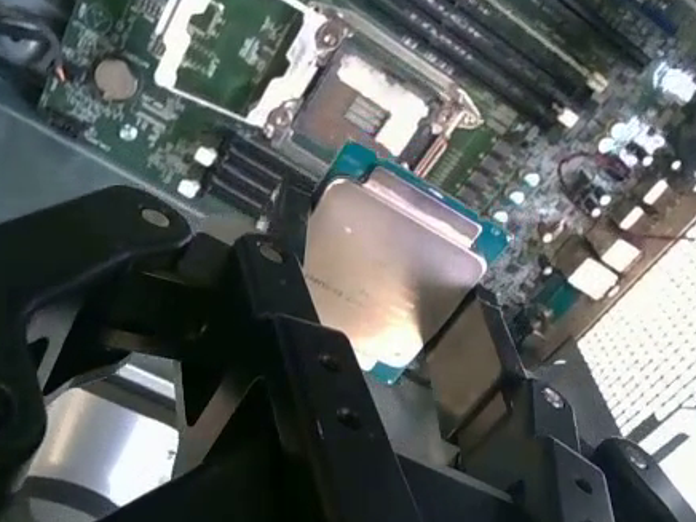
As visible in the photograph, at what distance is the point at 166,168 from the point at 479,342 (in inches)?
9.89

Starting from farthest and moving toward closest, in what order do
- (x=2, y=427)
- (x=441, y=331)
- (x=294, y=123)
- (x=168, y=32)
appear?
1. (x=294, y=123)
2. (x=168, y=32)
3. (x=441, y=331)
4. (x=2, y=427)

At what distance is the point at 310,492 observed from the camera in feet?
0.22

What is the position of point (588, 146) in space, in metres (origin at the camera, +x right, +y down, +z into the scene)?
(0.127, -0.060, 0.332)

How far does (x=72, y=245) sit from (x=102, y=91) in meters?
0.26

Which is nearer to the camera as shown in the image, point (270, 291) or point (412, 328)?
point (270, 291)

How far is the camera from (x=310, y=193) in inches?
5.53

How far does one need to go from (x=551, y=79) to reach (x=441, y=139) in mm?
61

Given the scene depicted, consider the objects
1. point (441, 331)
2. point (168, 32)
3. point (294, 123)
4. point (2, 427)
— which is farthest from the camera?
point (294, 123)

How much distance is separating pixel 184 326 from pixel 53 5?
0.28 metres

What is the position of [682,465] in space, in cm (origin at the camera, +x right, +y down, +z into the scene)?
(14.3, 8.7, 26.1)

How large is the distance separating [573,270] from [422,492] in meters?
0.28

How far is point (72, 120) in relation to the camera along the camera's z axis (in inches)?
13.00

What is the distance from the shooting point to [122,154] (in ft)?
1.12

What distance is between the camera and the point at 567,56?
0.29 m

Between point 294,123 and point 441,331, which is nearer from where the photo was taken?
point 441,331

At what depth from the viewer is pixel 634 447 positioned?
11.3 centimetres

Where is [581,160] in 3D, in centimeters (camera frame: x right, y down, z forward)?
(12.5, -5.4, 33.6)

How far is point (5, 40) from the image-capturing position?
327mm

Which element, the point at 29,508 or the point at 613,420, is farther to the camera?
the point at 613,420

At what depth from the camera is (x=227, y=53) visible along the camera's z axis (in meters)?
0.31

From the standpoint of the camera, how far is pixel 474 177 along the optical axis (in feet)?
1.10

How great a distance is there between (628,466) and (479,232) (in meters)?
0.06
